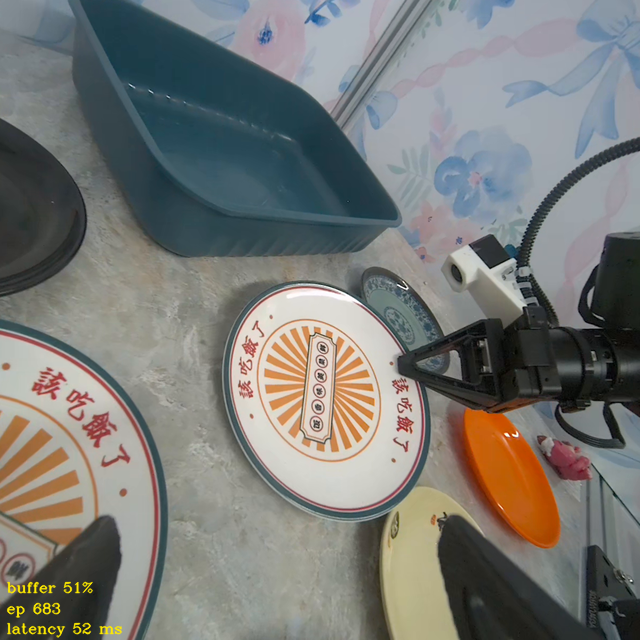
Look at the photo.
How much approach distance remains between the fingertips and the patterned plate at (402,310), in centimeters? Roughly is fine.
37 cm.
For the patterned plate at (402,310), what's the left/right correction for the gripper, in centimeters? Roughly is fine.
Right by 16 cm.
